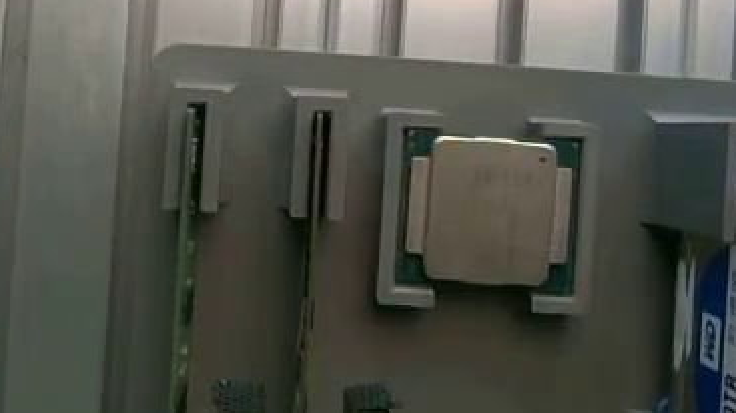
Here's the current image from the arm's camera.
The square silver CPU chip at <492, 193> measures four centimetres across.
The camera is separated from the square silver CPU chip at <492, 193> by twenty-four centimetres.
